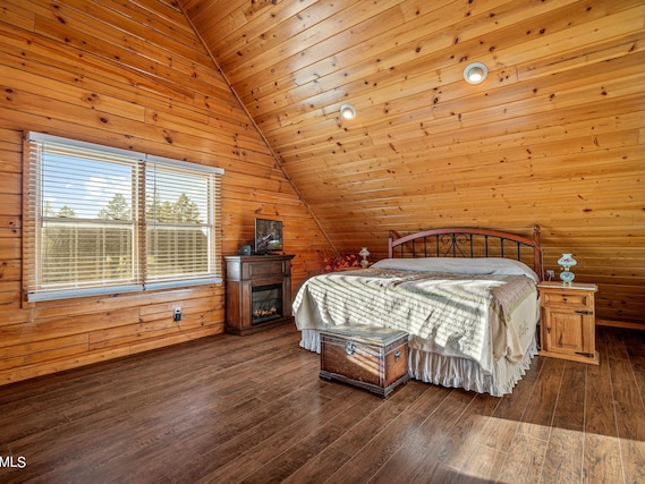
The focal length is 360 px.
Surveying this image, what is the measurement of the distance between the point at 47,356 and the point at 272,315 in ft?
7.76

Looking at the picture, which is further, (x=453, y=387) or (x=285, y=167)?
(x=285, y=167)

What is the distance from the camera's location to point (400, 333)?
2721mm

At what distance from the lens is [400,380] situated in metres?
2.69

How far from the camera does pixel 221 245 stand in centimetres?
430

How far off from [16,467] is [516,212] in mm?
4576

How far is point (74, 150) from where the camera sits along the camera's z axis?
302cm

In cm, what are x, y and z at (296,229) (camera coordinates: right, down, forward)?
(-40, -18, 537)

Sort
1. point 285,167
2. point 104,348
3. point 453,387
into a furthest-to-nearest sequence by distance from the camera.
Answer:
1. point 285,167
2. point 104,348
3. point 453,387

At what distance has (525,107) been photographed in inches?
123

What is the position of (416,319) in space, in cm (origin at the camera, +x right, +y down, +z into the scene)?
(72, 60, 284)

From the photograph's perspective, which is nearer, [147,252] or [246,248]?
[147,252]

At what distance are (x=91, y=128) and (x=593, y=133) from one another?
4.30m

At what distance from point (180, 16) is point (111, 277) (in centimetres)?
279

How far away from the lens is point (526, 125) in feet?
10.7

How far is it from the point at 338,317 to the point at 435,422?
4.43ft

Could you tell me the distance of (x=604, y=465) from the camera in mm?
1761

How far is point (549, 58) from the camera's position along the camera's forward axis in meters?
2.77

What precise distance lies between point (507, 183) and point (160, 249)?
12.0ft

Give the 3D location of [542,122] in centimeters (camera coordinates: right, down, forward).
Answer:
(187, -102, 319)

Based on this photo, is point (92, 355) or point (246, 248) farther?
point (246, 248)

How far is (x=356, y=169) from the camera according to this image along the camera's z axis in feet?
14.8

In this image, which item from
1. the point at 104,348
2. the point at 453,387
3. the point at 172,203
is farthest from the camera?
the point at 172,203
